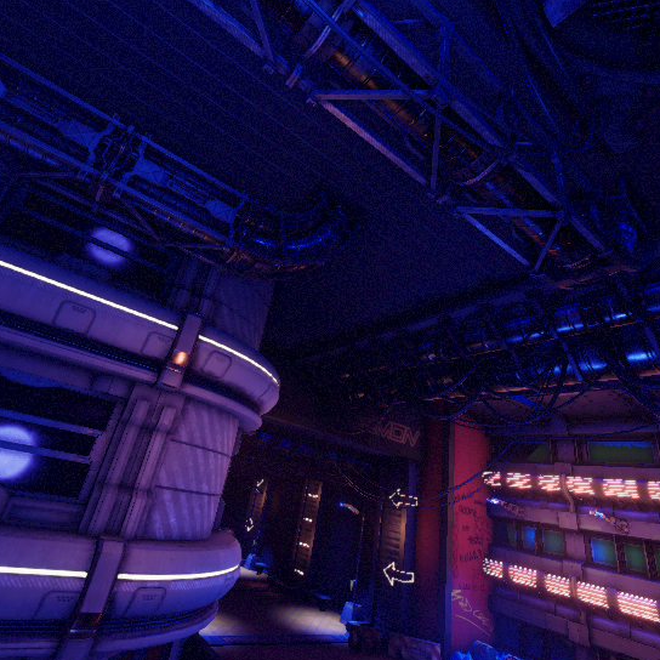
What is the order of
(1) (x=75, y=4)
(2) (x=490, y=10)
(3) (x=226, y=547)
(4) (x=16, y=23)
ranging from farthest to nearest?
(3) (x=226, y=547) > (4) (x=16, y=23) > (1) (x=75, y=4) > (2) (x=490, y=10)

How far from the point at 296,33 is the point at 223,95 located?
423 cm

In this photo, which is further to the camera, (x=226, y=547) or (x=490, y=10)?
(x=226, y=547)

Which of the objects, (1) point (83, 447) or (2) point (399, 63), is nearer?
(2) point (399, 63)

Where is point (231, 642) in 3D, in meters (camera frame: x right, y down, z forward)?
(-4.23, 13.22, 17.23)

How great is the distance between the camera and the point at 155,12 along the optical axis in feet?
19.8

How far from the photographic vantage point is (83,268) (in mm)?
8589

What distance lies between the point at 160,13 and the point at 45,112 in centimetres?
247

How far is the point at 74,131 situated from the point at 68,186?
3889 mm

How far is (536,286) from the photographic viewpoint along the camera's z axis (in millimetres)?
10861

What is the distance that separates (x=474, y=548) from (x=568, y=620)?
16.0ft

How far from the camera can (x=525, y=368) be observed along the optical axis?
1203cm

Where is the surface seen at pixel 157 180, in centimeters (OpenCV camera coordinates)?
(-304, -265, 662)

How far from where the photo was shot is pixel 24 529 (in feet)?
22.9

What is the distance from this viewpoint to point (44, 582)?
6.49 metres

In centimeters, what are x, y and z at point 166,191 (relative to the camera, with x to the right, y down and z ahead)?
(-302, -258, 697)

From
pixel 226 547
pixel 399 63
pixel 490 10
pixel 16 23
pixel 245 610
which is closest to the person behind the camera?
pixel 399 63

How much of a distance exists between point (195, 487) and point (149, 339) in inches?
152

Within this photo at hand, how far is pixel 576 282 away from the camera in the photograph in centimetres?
671

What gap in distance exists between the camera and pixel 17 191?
8.35 m

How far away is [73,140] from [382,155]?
5.64 m

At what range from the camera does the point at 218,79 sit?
6.97m

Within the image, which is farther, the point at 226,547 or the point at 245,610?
the point at 245,610
